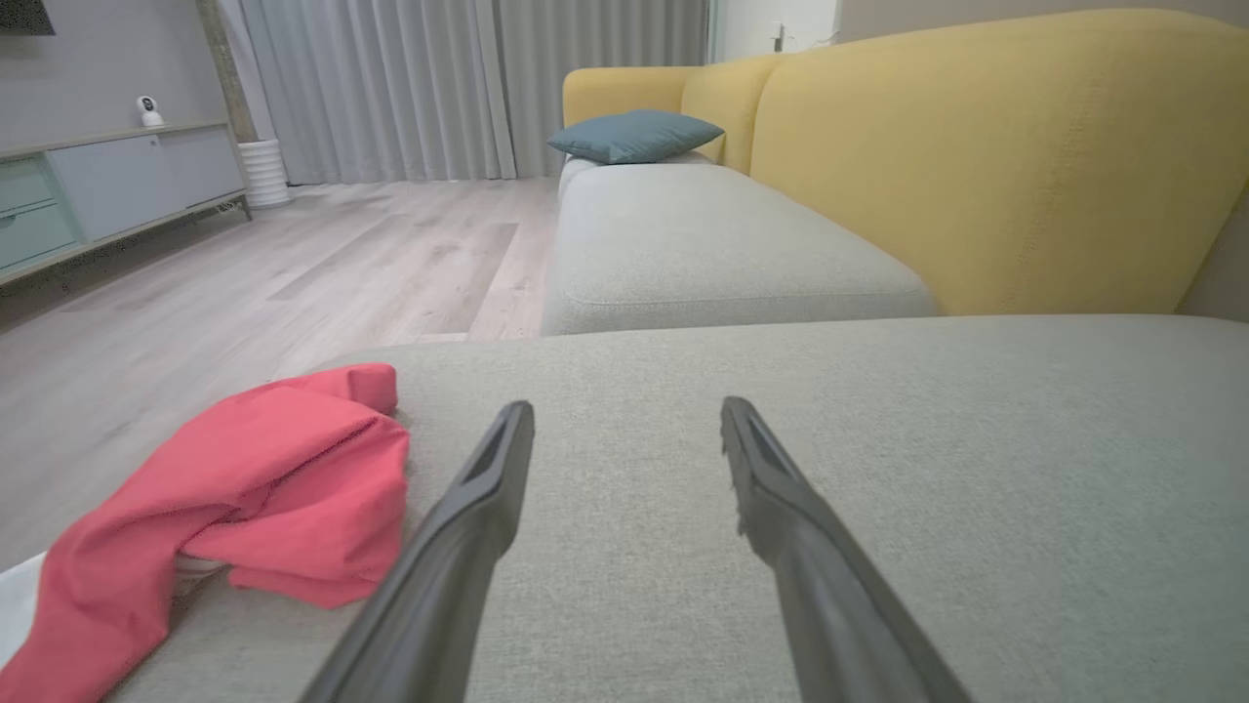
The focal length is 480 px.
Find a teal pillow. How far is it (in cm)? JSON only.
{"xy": [644, 135], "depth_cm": 159.2}
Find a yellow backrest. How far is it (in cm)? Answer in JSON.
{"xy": [1021, 147], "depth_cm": 56.6}
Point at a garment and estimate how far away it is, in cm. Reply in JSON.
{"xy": [266, 494], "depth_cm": 22.6}
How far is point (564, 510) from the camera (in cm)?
26.0
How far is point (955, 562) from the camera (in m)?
0.223
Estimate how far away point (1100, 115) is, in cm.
50.0
